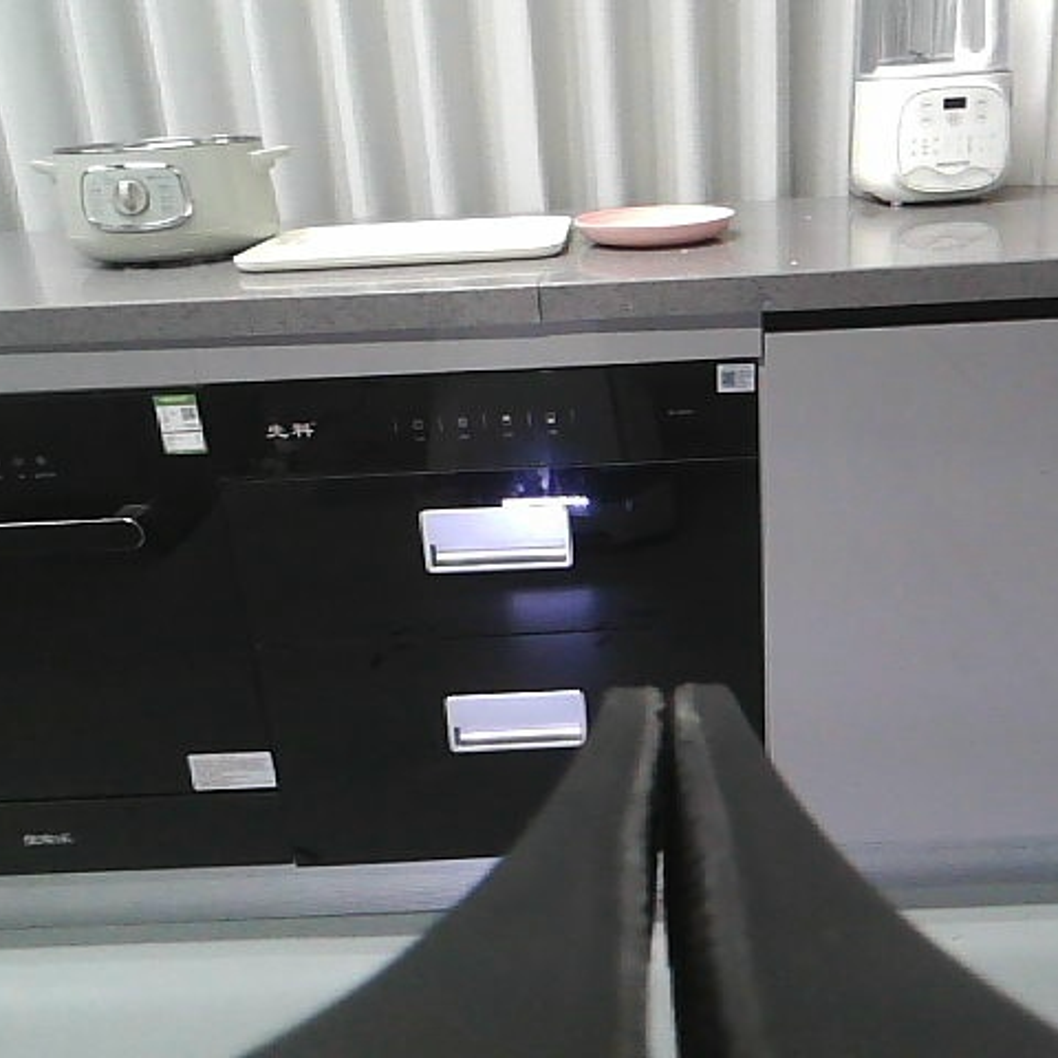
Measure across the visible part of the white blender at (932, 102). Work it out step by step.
True size: about 20.5 cm
Endpoints: (854, 102), (1008, 102)
Apparent size = 1008 - 854 = 154 px
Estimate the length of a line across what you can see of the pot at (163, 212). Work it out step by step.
True size: about 13.1 cm
Endpoints: (158, 140), (167, 258)
Apparent size = sqrt((167 - 158)^2 + (258 - 140)^2) = 118 px
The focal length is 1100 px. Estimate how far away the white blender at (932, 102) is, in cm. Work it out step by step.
Distance = focal length * true size / apparent size = 1100 * 20.5 / 154 = 146.4 cm
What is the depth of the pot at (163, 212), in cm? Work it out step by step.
Distance = focal length * true size / apparent size = 1100 * 13.1 / 118 = 122.1 cm
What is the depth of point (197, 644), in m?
1.254
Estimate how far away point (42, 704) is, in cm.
127.7
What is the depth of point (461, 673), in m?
1.276
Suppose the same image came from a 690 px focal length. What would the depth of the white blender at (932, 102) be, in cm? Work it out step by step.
Distance = focal length * true size / apparent size = 690 * 20.5 / 154 = 91.9 cm
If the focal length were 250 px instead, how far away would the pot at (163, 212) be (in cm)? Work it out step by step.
Distance = focal length * true size / apparent size = 250 * 13.1 / 118 = 27.8 cm
